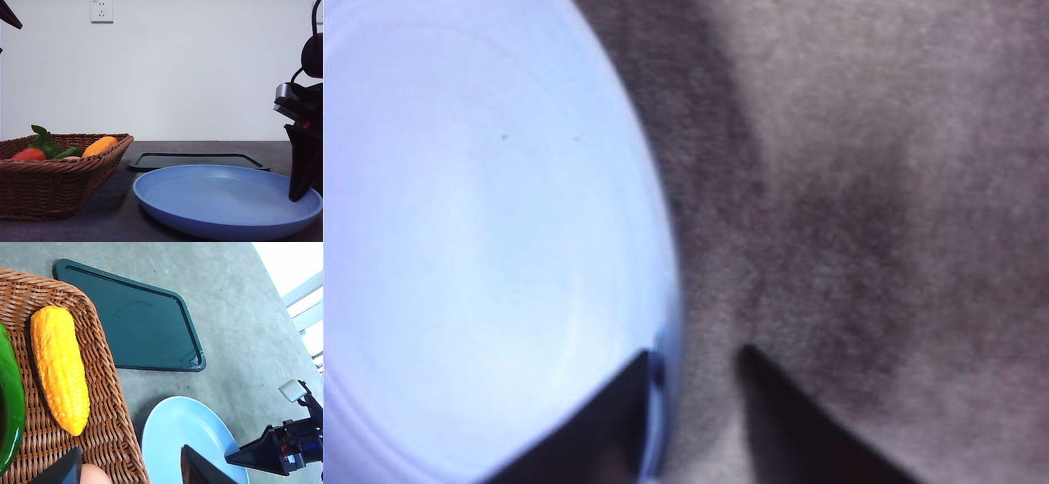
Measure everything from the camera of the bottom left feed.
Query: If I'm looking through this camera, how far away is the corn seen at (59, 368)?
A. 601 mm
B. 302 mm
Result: B.
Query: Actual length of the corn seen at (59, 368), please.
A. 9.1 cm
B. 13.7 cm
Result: B.
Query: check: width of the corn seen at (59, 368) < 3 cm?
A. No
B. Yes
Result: A.
